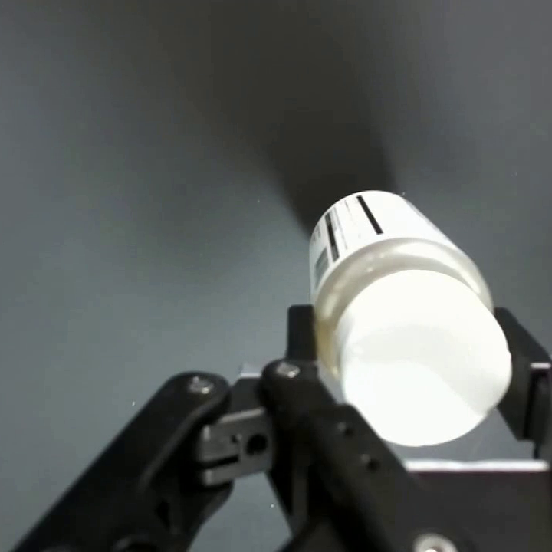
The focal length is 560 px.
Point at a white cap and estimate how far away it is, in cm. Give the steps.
Pixel: (424, 357)
Endpoints: (359, 294), (481, 420)
Size in pixels = sqrt((481 - 359)**2 + (420 - 294)**2) = 175 px
Actual size ~ 4.5 cm
Distance from the camera = focal length * actual size / size in pixels = 560 * 4.5 / 175 = 14.4 cm
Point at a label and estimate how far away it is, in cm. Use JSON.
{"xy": [373, 217], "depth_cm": 19.0}
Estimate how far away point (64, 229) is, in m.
0.259
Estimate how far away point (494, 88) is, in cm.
25.7
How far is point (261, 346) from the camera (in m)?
0.287
